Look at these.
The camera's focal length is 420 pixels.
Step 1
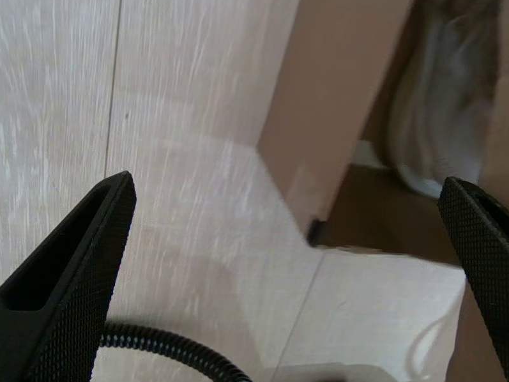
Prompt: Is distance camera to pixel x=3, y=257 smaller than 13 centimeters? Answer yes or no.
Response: No

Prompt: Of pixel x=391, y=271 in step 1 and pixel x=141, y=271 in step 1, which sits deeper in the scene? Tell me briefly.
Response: Pixel x=391, y=271 in step 1 is further away.

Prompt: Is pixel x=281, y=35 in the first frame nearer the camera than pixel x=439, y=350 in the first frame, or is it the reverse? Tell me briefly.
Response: Pixel x=281, y=35 in the first frame is closest.

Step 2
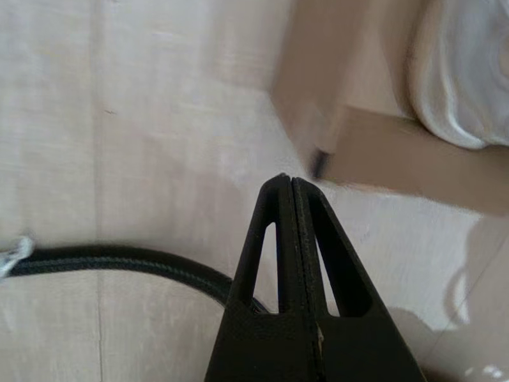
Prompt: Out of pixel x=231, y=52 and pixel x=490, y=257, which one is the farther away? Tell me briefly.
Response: Pixel x=490, y=257 is more distant.

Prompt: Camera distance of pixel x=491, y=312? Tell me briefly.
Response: Roughly 48.5 centimeters from the viewpoint.

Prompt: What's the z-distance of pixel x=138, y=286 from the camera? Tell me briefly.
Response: Somewhere near 37.6 centimeters.

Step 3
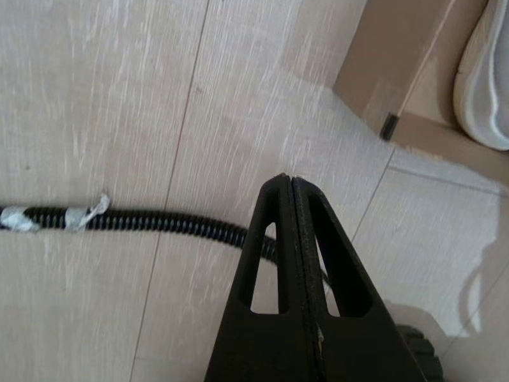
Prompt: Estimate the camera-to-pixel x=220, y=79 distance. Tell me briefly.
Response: It's about 33.8 centimeters away.

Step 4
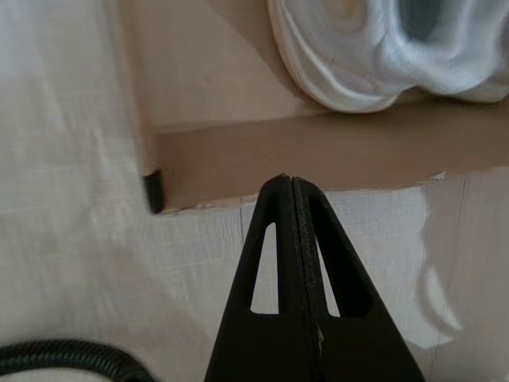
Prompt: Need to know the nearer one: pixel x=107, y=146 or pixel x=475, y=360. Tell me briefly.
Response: I'd say pixel x=107, y=146.

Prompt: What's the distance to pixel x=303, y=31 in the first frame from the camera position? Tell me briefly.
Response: I'd say 25.7 centimeters.

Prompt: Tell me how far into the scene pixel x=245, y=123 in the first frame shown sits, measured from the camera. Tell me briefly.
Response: 29.9 centimeters.

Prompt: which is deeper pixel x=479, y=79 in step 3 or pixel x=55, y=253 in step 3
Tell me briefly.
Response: Pixel x=55, y=253 in step 3, it's more distant.

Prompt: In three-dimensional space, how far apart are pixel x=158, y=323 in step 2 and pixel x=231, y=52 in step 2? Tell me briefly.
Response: 27.0 centimeters or so.

